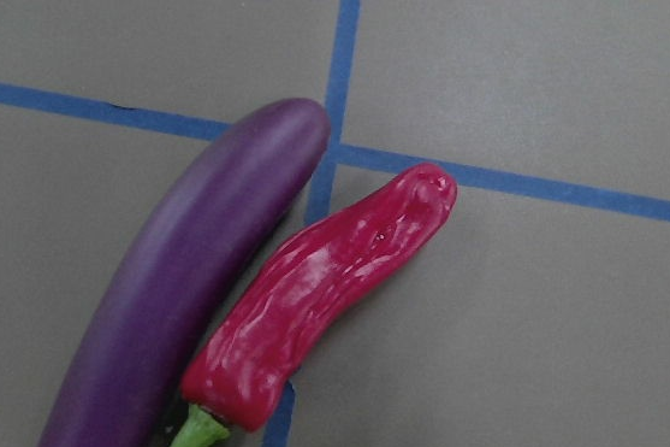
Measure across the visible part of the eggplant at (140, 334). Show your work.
Physical span ≈ 3.8 cm
Endpoints: (96, 311), (187, 359)
Span in pixels = √((187 − 96)² + (359 − 311)²) = 103 px
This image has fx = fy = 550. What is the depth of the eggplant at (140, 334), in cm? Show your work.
Depth = focal length × physical span ÷ span in pixels = 550 × 3.8 ÷ 103 = 20.3 cm
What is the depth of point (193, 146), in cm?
25.3
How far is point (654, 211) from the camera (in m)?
0.251
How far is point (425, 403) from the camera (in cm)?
23.1
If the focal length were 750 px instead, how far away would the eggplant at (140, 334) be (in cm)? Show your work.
Depth = focal length × physical span ÷ span in pixels = 750 × 3.8 ÷ 103 = 27.7 cm
